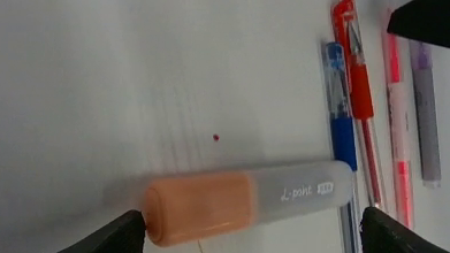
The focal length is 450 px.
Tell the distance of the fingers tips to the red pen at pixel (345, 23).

13.9 cm

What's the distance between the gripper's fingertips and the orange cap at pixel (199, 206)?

2.1 cm

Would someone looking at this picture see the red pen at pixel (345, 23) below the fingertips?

no

